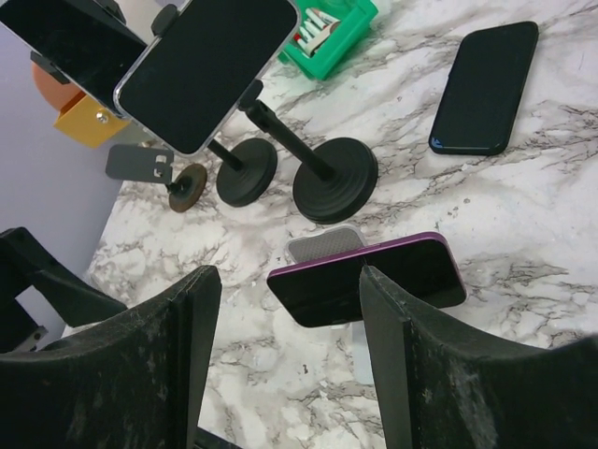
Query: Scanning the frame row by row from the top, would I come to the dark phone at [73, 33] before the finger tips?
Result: Yes.
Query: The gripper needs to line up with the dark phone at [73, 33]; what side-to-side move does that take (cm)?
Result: About 19.5 centimetres to the left.
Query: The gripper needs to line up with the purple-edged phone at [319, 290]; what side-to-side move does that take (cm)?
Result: About 2.0 centimetres to the right.
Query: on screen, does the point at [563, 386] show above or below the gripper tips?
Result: In the picture, the point at [563, 386] is below the gripper tips.
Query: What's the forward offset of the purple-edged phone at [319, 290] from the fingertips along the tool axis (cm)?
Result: Estimated 7.0 centimetres.
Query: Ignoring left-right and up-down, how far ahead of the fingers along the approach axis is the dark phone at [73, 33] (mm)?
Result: It's 257 millimetres.
